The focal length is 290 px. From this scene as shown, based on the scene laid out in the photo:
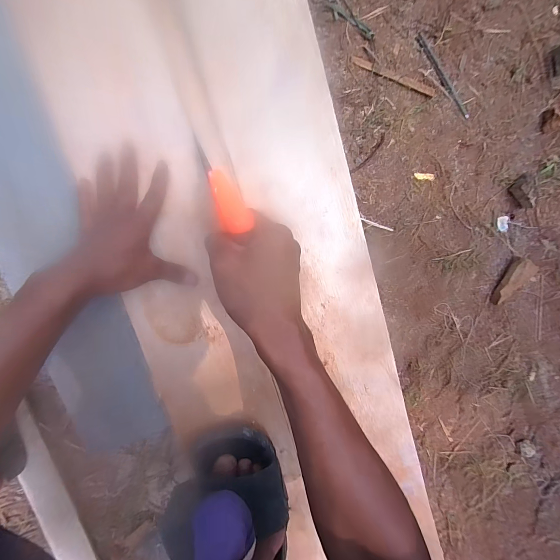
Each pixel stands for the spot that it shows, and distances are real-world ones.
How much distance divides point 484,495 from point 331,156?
918mm

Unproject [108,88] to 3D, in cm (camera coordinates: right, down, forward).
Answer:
(-19.6, -21.9, 32.8)

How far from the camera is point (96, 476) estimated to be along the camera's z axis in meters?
0.599

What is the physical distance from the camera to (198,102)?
34.6 centimetres

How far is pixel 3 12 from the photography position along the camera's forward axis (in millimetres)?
340

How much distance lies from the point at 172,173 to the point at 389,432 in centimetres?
47.5

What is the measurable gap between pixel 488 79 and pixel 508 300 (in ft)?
1.631

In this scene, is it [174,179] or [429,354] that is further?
[429,354]

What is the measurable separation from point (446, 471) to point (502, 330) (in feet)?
1.214

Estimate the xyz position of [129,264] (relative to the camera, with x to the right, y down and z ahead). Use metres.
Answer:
(-0.156, -0.016, 0.298)

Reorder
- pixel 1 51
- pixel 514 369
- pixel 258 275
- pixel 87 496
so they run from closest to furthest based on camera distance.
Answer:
1. pixel 258 275
2. pixel 1 51
3. pixel 87 496
4. pixel 514 369

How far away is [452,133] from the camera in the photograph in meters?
0.624

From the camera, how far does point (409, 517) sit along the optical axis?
246mm

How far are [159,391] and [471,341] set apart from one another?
68.5cm

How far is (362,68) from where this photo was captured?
0.577 meters

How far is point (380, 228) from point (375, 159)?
5.57 inches

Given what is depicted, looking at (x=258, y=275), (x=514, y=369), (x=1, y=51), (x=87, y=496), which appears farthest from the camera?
(x=514, y=369)

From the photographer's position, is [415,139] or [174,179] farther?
[415,139]

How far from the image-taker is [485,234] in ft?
2.175

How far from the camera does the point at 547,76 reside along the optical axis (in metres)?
0.642

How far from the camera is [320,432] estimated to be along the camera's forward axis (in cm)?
23.0

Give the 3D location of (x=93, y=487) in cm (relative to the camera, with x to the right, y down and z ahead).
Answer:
(-38.9, 43.4, 59.9)

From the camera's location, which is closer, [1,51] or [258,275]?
[258,275]
